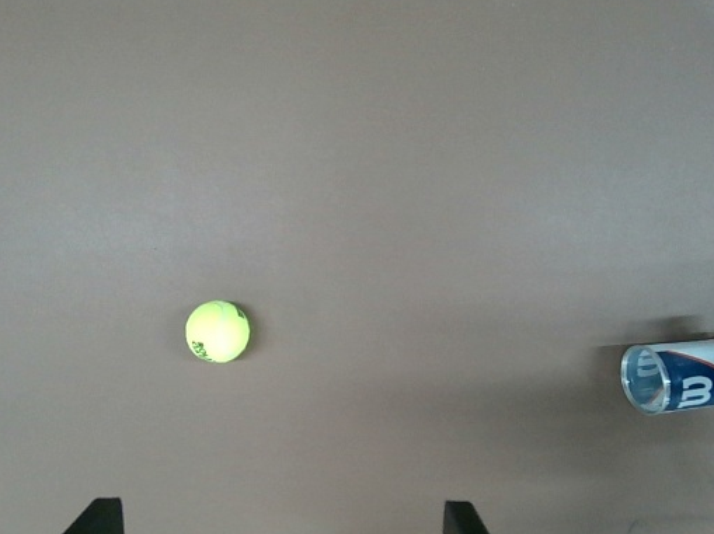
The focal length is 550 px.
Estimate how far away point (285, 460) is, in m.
0.648
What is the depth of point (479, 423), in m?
0.640
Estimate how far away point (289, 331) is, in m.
0.630
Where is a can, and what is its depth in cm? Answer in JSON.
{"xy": [692, 376], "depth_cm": 53.7}
